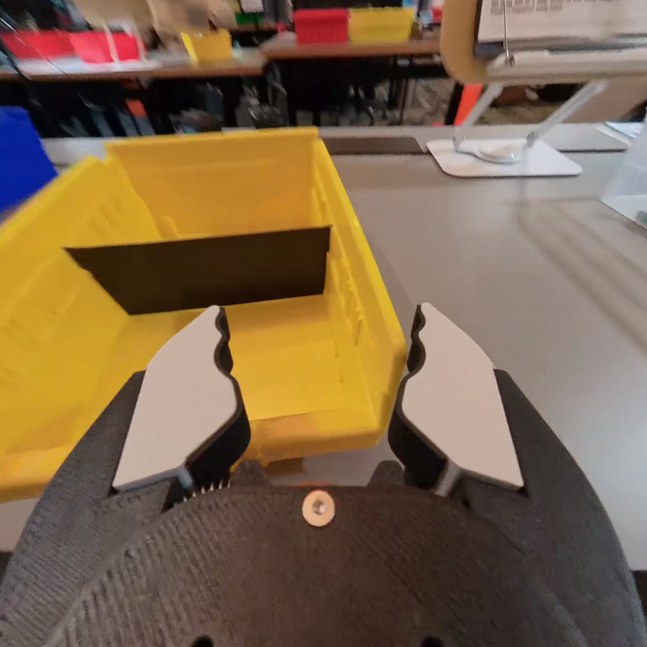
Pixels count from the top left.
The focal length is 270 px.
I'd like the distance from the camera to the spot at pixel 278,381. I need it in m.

About 0.21 metres from the camera.

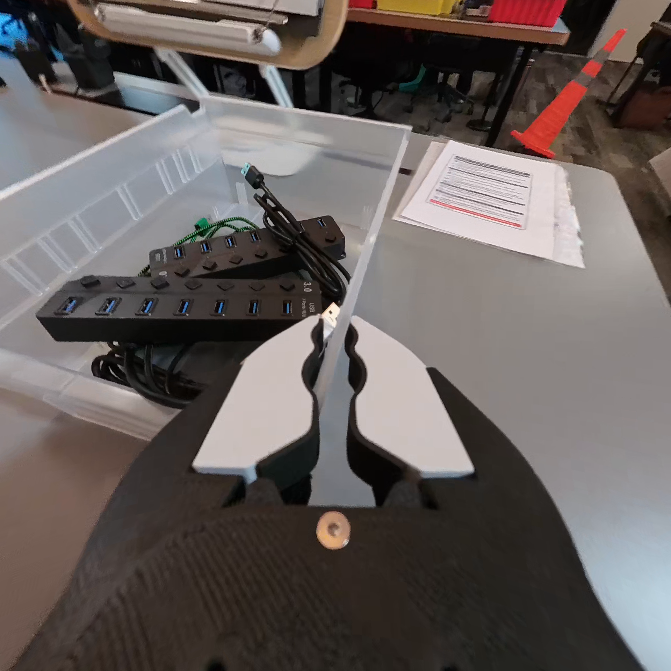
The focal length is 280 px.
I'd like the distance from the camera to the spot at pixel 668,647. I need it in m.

About 0.14 metres from the camera.

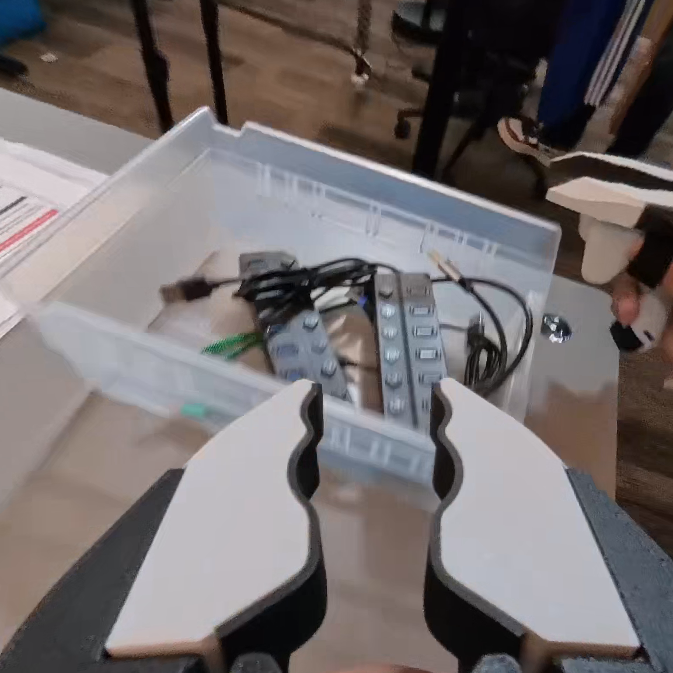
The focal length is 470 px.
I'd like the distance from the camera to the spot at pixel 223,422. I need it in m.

About 0.30 metres from the camera.

